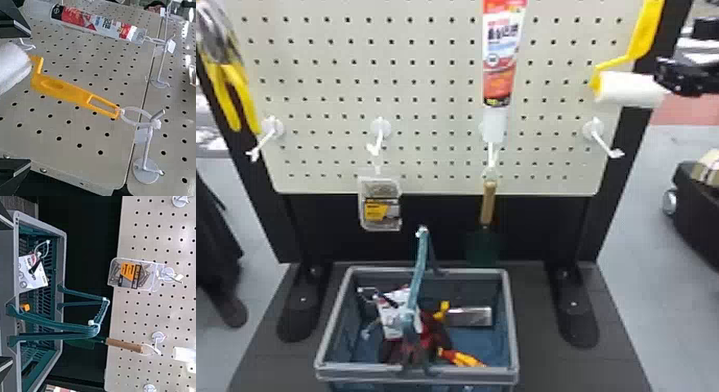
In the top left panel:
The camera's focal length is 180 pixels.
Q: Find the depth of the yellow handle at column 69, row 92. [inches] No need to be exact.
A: 7 in or so.
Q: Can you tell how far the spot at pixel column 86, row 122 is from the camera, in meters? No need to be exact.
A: It's roughly 0.26 m from the lens.
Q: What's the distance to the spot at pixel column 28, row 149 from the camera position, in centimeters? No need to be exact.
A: That's 23 cm.
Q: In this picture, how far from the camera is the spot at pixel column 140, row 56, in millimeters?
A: The spot at pixel column 140, row 56 sits about 397 mm away.
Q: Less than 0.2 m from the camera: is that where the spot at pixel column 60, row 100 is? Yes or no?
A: no
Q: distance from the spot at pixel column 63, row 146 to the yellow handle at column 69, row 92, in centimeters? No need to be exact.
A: ~9 cm
